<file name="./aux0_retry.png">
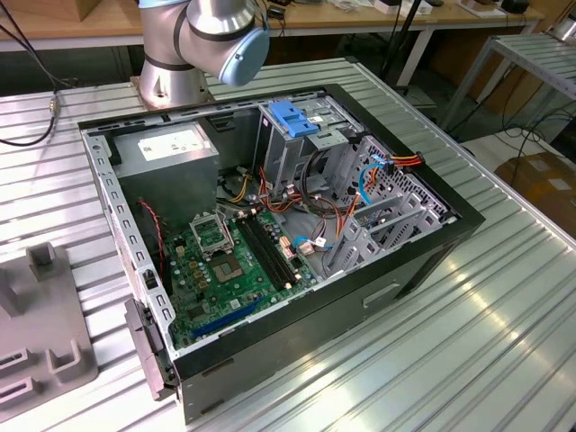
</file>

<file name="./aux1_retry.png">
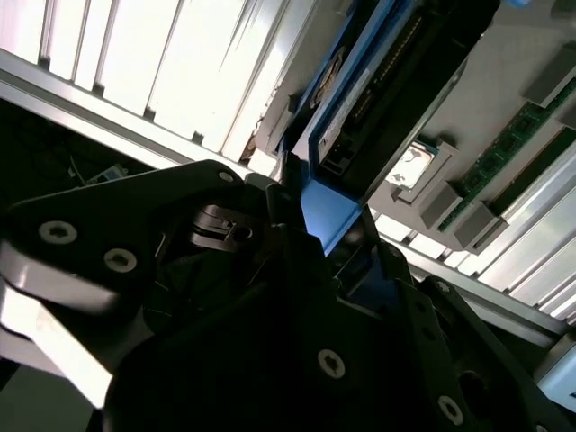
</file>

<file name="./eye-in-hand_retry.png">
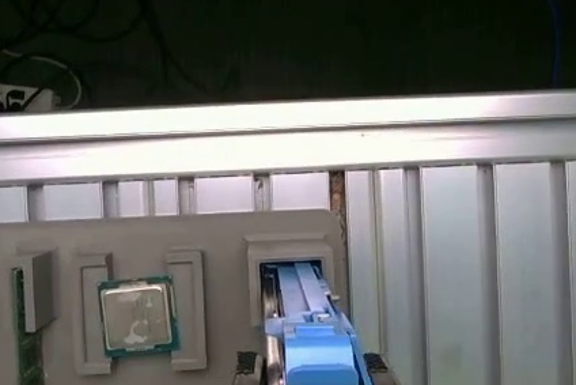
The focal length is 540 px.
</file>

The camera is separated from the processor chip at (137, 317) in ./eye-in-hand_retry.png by 0.260 m.
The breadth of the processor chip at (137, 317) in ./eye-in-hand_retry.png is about 0.036 m.
